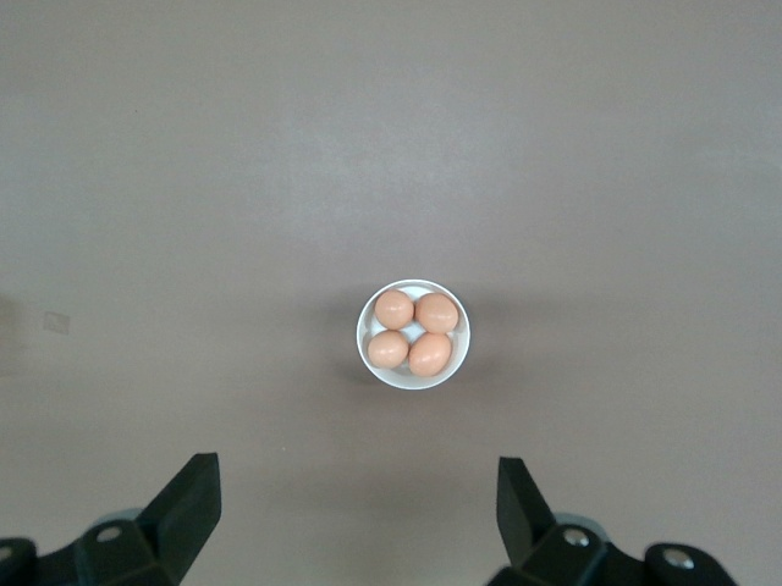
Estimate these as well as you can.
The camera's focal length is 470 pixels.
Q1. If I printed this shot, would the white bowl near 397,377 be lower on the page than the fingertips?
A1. No.

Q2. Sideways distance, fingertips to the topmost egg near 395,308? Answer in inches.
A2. That's 0.6 inches right.

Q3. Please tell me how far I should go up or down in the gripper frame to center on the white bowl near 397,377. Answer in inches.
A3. The gripper should go 2.8 inches down.

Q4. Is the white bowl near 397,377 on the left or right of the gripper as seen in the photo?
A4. From what I can see, right.

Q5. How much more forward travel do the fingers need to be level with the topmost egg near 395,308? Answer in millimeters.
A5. 331 millimeters ahead.

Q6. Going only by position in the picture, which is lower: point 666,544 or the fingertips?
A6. Point 666,544 is lower in the picture.

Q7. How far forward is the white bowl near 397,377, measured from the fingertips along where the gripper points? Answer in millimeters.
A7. Still 349 millimeters.

